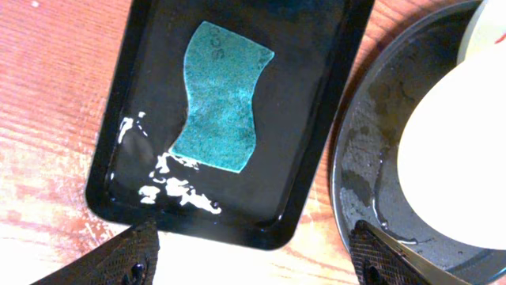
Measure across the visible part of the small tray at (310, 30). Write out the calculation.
True span: about 19.3 cm
Edges: (114, 78), (328, 132)
Span in the image = sqrt((328 - 114)^2 + (132 - 78)^2) = 221 px
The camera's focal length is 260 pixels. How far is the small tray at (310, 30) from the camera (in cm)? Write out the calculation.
Depth = focal length * true span / span in the image = 260 * 19.3 / 221 = 22.7 cm
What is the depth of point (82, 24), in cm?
21.6
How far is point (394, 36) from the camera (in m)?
0.278
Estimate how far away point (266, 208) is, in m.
0.274
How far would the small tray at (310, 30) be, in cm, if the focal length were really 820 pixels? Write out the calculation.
Depth = focal length * true span / span in the image = 820 * 19.3 / 221 = 71.6 cm
